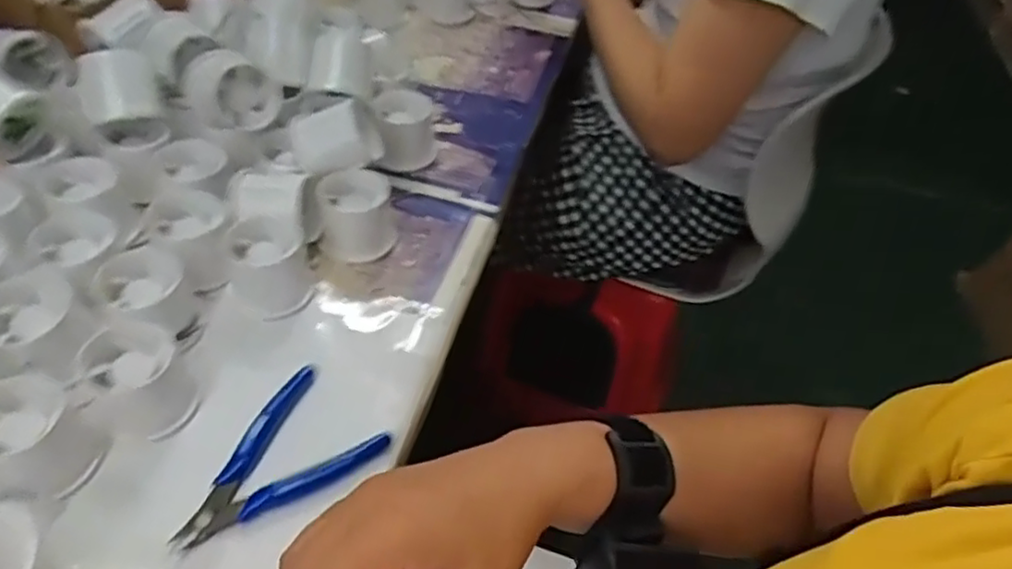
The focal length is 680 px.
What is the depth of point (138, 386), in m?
0.383
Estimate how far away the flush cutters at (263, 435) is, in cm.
39.7
